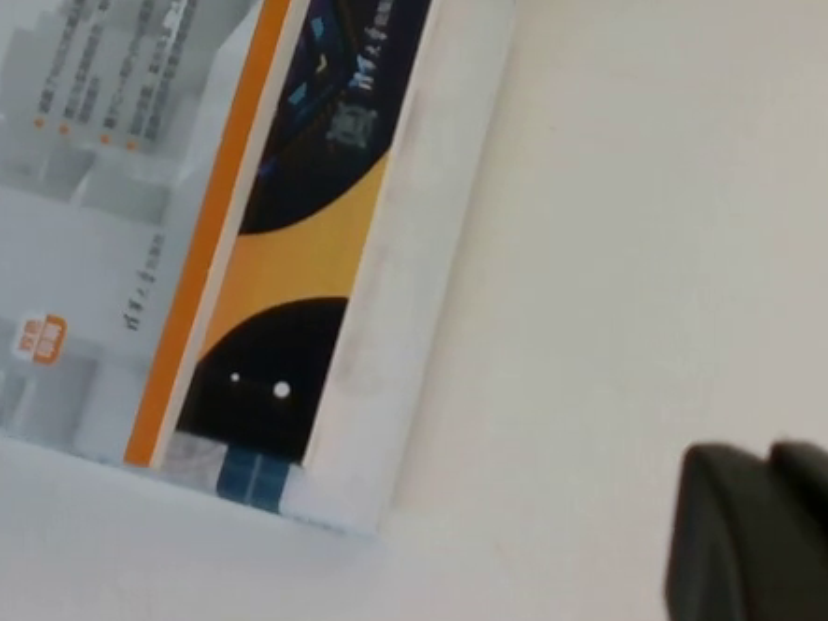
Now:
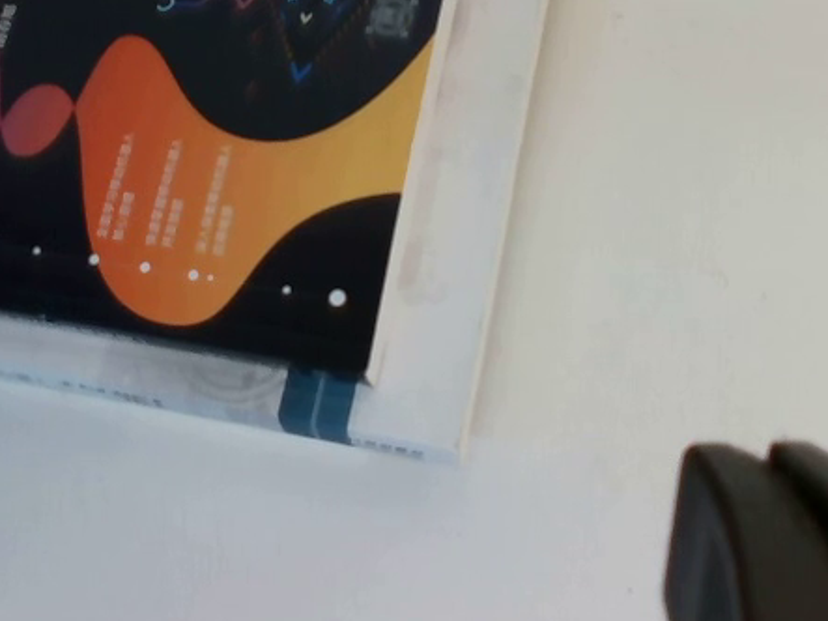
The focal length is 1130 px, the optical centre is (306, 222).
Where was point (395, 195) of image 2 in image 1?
[343, 299]
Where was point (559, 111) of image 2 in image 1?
[491, 213]
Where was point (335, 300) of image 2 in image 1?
[279, 391]
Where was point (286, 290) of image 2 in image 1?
[235, 377]
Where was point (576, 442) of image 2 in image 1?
[478, 524]
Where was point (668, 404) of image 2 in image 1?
[560, 498]
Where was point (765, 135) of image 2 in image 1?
[668, 259]
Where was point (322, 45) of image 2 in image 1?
[285, 144]
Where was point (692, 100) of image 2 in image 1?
[609, 217]
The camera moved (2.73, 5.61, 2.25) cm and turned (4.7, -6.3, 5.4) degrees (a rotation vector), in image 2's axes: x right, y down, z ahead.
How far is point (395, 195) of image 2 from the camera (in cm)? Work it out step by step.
Same point in image 1: (343, 299)
Lens distortion: small
With the camera's turn undone = (343, 299) rotated by (-4.7, 6.3, -5.4) degrees = (481, 384)
Disparity in y = 384 − 195 = 189 px
Pixels from centre = 384 − 222 = 162 px
Depth = (focal length × move down − pixels from centre × move ahead) / disparity = (1130 × 5.61 − 162 × 2.25) / 189 = (6339.3 − 364.5) / 189 = 5974.8 / 189 = 31.6 cm
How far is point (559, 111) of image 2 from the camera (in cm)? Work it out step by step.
Same point in image 1: (491, 213)
Lens distortion: small
With the camera's turn undone = (491, 213) rotated by (-4.7, 6.3, -5.4) degrees = (625, 283)
Disparity in y = 283 − 111 = 172 px
Pixels from centre = 283 − 222 = 61 px
Depth = (focal length × move down − pixels from centre × move ahead) / disparity = (1130 × 5.61 − 61 × 2.25) / 172 = (6339.3 − 137.25) / 172 = 6202.05 / 172 = 36.1 cm
